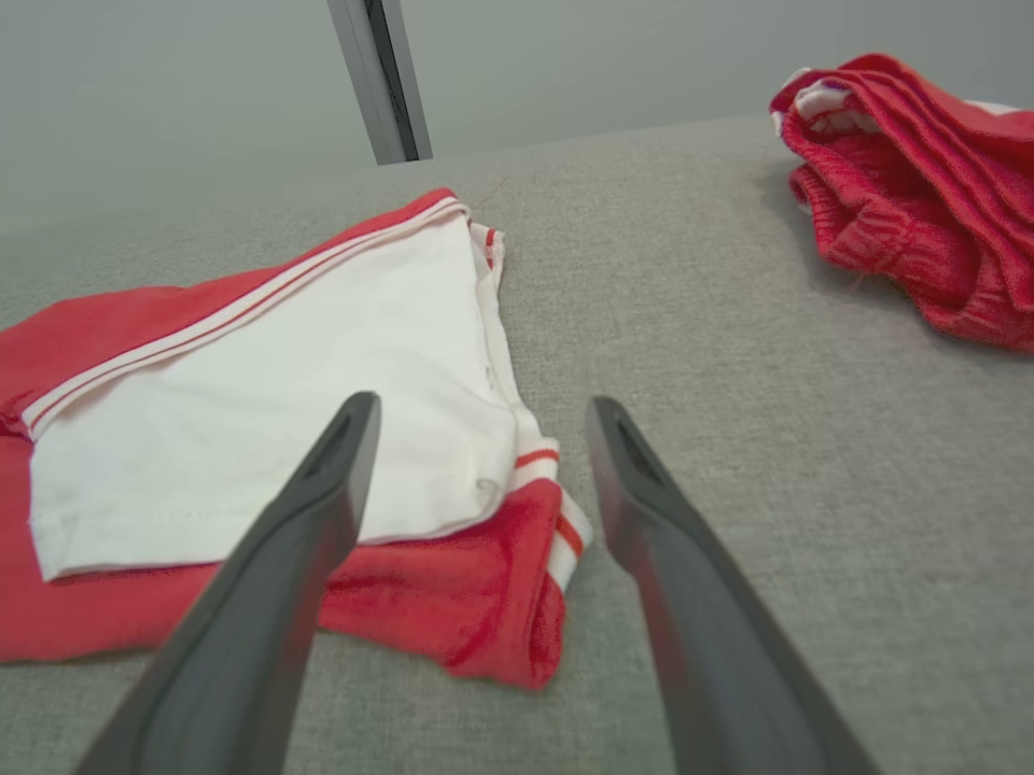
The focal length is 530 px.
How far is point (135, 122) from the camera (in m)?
0.616
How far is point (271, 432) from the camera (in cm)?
15.9
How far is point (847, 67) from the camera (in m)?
0.204
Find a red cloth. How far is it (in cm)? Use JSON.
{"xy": [1010, 208], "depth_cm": 14.3}
